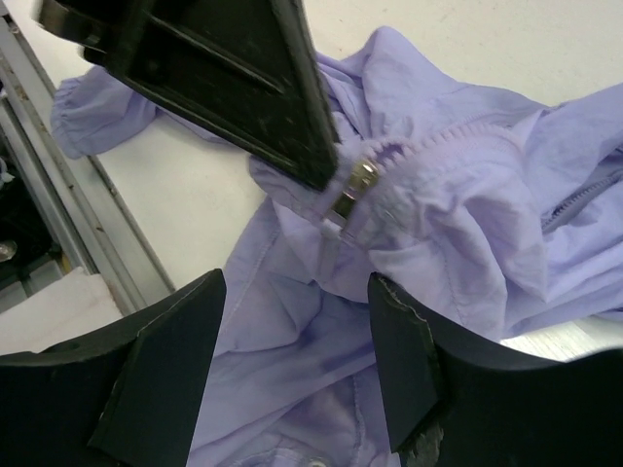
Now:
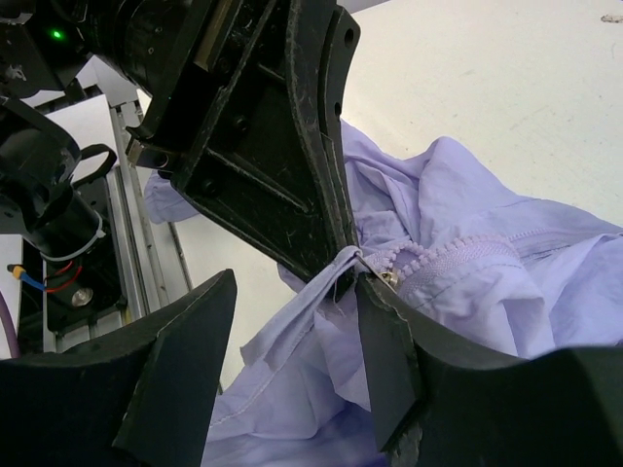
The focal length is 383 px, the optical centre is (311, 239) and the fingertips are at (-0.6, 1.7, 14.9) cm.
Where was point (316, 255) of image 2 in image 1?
[298, 141]
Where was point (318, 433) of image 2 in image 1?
[299, 337]
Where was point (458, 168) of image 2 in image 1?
[401, 59]
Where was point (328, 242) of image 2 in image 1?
[311, 126]
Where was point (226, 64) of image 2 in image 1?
out of view
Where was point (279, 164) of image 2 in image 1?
[243, 37]
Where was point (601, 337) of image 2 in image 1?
[545, 202]
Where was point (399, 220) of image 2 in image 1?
[348, 120]
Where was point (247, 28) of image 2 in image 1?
out of view
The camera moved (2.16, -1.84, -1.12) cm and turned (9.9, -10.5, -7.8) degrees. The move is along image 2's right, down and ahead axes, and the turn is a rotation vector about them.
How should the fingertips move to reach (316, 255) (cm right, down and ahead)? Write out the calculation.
In image 1: (298, 141)
Lens distortion: small
Corrected for the turn = (298, 141) rotated by (-9.9, 10.5, 7.8) degrees = (377, 212)
Shift in x = 377 − 316 = 61 px
Pixels from centre = 377 − 311 = 66 px
Depth = (focal length × move right − pixels from centre × move ahead) / shift = (383 × 2.16 − 66 × (-1.12)) / 61 = (827.28 − (-73.92)) / 61 = 901.2 / 61 = 14.8 cm
Right of the camera = (x − centre x) × depth / focal length = (316 − 311) × 14.8 / 383 = 0.2 cm
Down from the camera = (y − centre y) × depth / focal length = (255 − 239) × 14.8 / 383 = 0.6 cm
From the fingertips = (right, down, depth) − fingertips = (0.2, 0.6, 14.8) − (-0.6, 1.7, 14.9) = (0.8, -1.1, -0.1) cm
Between the fingers? maybe
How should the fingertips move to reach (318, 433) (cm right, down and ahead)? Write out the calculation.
In image 1: (299, 337)
Lens distortion: small
Corrected for the turn = (299, 337) rotated by (-9.9, 10.5, 7.8) degrees = (352, 415)
Shift in x = 352 − 318 = 34 px
Pixels from centre = 352 − 311 = 41 px
Depth = (focal length × move right − pixels from centre × move ahead) / shift = (383 × 2.16 − 41 × (-1.12)) / 34 = (827.28 − (-45.92)) / 34 = 873.2 / 34 = 25.7 cm
Right of the camera ≈ 0.5 cm
Down from the camera ≈ 13.2 cm
From the fingertips = (right, down, depth) − fingertips = (0.5, 13.2, 25.7) − (-0.6, 1.7, 14.9) = (1.1, 11.5, 10.8) cm
Between the fingers? no
